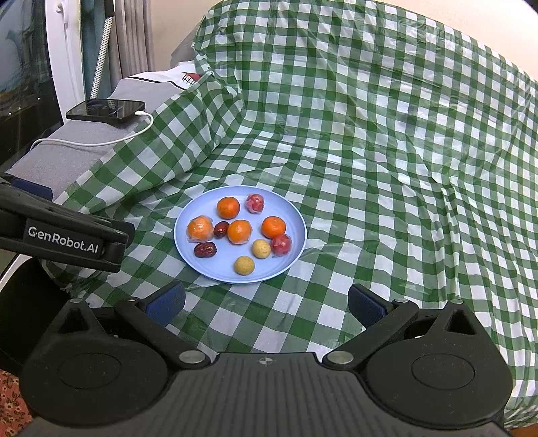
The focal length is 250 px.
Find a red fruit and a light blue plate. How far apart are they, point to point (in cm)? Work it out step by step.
Red fruit: pixel (281, 244), depth: about 35.8 cm
Light blue plate: pixel (217, 267), depth: about 34.7 cm
Difference across the image: about 9.5 cm
Depth difference = 35.8 - 34.7 = 1.1 cm
Straight-line distance = sqrt(difference across the image^2 + depth difference^2) = sqrt(9.5^2 + 1.1^2) = 9.6 cm
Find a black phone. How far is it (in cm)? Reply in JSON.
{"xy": [111, 111], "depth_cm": 34.5}
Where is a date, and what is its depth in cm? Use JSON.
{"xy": [206, 249], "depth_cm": 35.0}
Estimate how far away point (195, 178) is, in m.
0.494
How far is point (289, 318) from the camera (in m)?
0.305
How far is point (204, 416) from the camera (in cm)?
3.7
